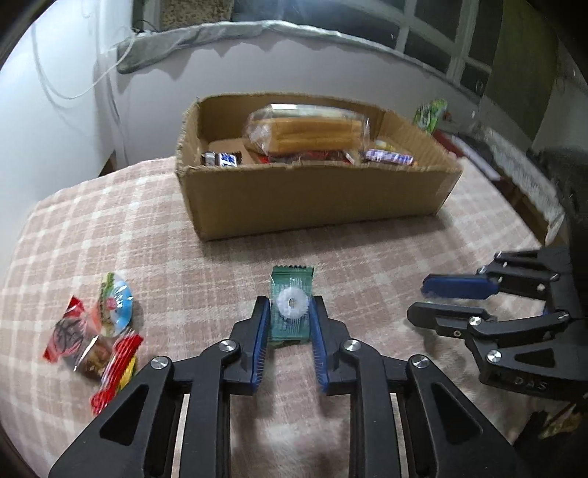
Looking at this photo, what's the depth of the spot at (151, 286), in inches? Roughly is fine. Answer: The depth is 5in.
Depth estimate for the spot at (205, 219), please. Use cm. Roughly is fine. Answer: It's about 14cm away.
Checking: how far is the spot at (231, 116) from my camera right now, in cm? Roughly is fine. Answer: The spot at (231, 116) sits about 23cm away.
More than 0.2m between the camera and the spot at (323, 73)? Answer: yes
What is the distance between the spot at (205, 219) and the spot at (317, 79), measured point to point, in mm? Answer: The distance is about 634mm.
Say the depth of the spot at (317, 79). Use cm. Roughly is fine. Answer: The camera is 54cm from the spot at (317, 79).
